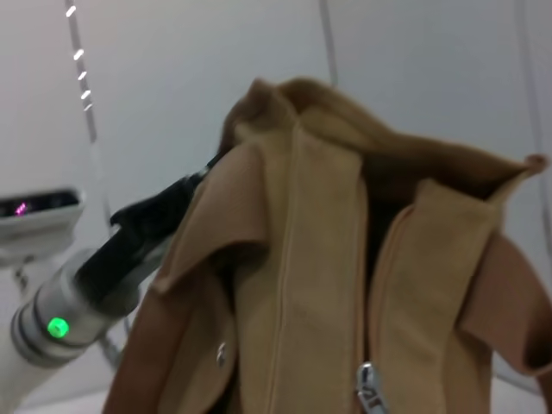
Query: distance the surface at (204, 87) and the surface at (398, 34)
Answer in cm. Tell me briefly.
Result: The distance is about 30.4cm.
Query: Calculate the distance from the surface at (432, 43) to the surface at (513, 134). Answer in cm. Tell me briefly.
Result: approx 17.1cm
Query: Is it more than 40cm from the camera to the surface at (513, 134)? Reply YES or NO.
Result: YES
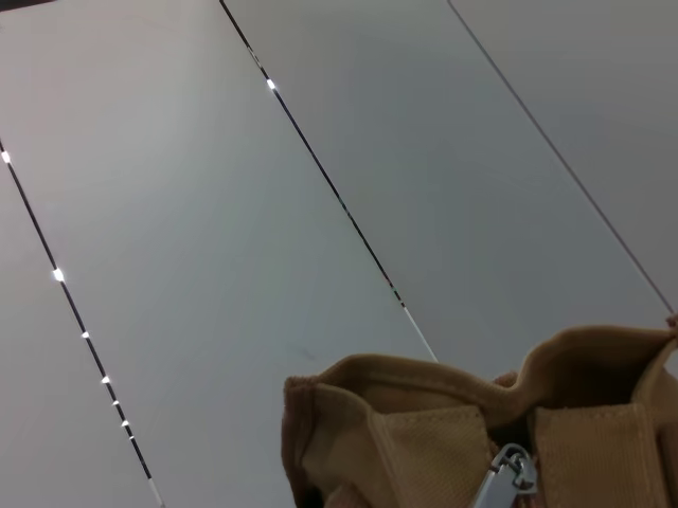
Query: distance the surface at (501, 283) and the surface at (279, 55)
Answer in cm. Tell me briefly.
Result: The distance is about 51.2cm.
Query: Calculate the distance from the surface at (1, 404) to the surface at (73, 298). Answer in cm. Tell me briefly.
Result: approx 14.7cm
Query: Is it more than 100cm from the camera to the surface at (73, 298)? Reply YES or NO.
Result: NO
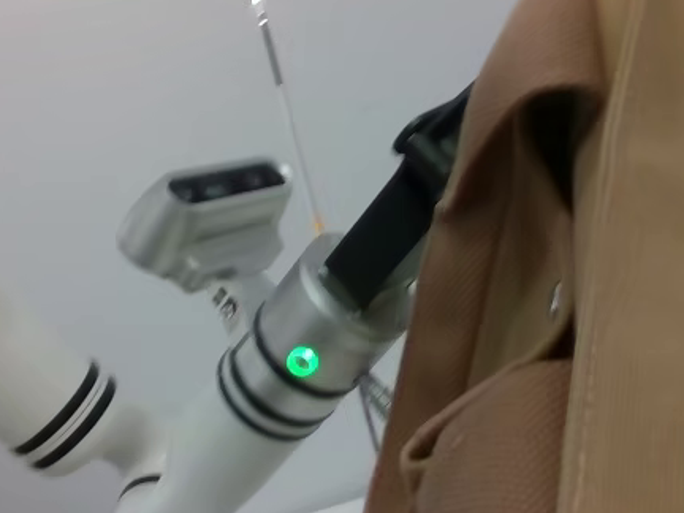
Query: distance the surface at (244, 287) and the surface at (410, 111)
Answer in cm. Tell me briefly.
Result: The distance is about 41.9cm.
Query: Calculate the distance from the surface at (398, 19) to the surface at (249, 262). Answer in cm. Tell me briefly.
Result: approx 43.7cm
Query: Is it more than 53cm from the camera to the surface at (345, 43)? Reply YES or NO.
Result: YES
